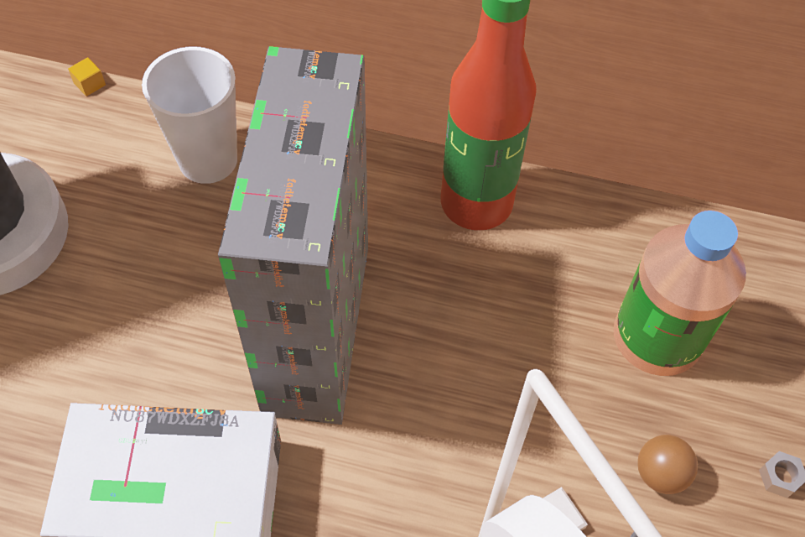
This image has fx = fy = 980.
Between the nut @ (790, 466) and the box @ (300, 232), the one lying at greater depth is the nut.
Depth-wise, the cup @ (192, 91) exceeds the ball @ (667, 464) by 5.4 in.
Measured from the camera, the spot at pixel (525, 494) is 26.7 in away.
